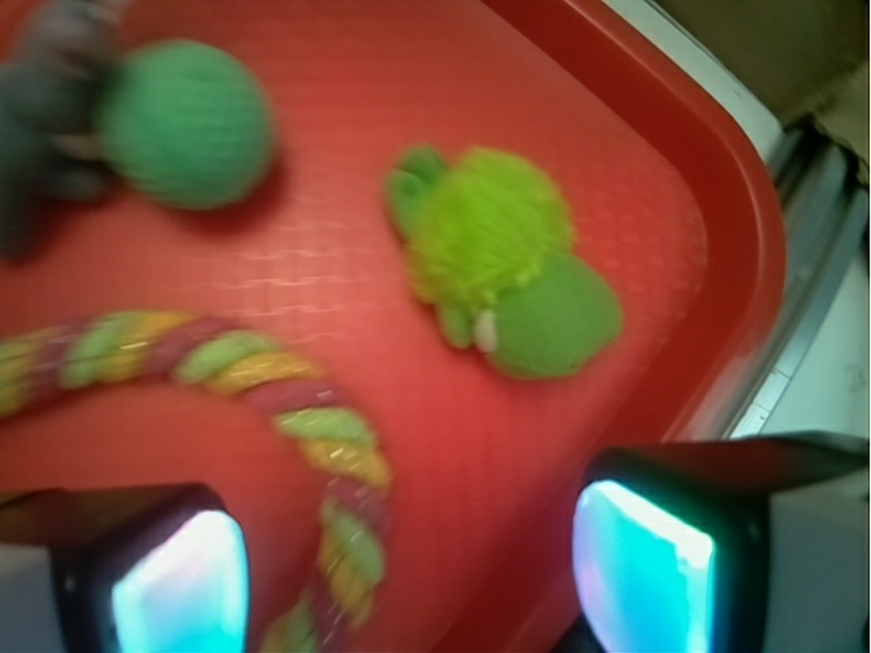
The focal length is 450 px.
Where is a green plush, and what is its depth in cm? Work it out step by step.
Position in the image: (183, 121)
Edges: (114, 76), (263, 175)
Span in the image = √((263 − 114)² + (175 − 76)²) = 179 px
True span ≈ 4.0 cm
Distance = focal length × true span / span in the image = 450 × 4.0 / 179 = 10.1 cm
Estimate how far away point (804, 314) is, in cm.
14.5
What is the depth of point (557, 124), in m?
0.148
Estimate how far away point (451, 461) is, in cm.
13.3
